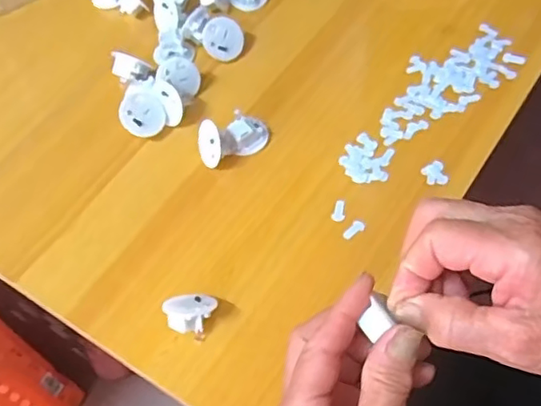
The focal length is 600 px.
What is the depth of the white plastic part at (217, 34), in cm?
48.1
